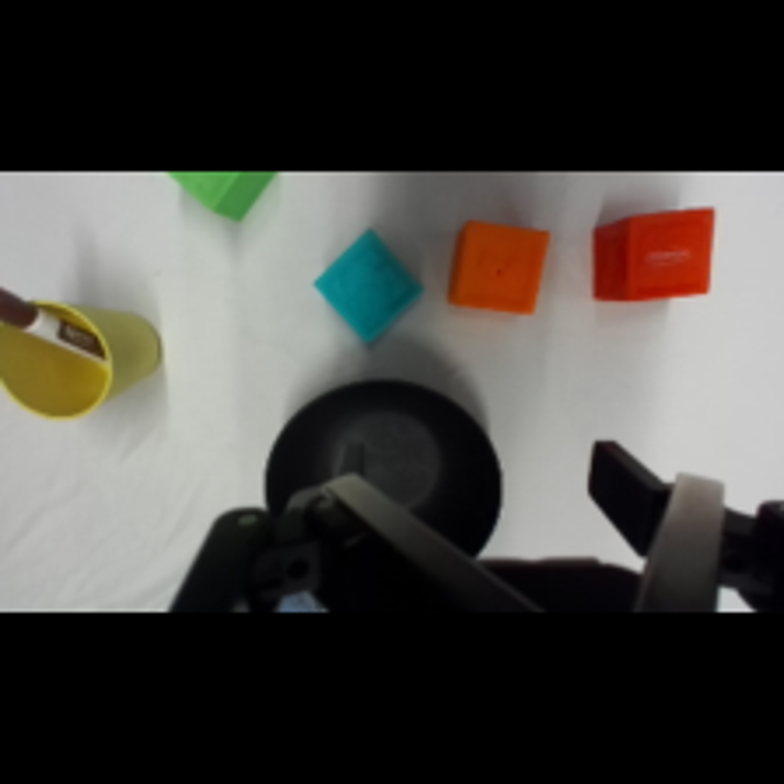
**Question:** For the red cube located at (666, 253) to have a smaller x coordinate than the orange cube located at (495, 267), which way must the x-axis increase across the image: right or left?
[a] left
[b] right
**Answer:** [a] left

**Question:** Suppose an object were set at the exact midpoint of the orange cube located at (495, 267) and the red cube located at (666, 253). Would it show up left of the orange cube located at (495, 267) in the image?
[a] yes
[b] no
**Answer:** [b] no

